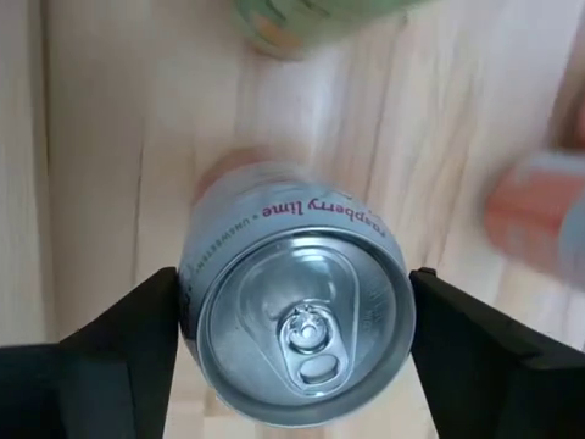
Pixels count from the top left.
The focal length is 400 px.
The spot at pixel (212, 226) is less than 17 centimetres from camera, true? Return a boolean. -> true
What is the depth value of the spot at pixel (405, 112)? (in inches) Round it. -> 8 inches
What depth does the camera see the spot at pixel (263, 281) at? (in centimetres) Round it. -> 9 centimetres
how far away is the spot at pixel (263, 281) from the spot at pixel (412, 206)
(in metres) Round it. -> 0.16 metres
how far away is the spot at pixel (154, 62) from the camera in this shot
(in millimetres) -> 176 millimetres
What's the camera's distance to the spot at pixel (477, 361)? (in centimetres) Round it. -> 8 centimetres
